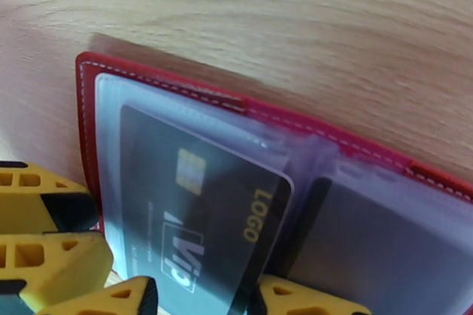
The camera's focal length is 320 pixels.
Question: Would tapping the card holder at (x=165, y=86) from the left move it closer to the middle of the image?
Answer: yes

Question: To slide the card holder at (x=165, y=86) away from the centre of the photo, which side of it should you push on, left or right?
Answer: right

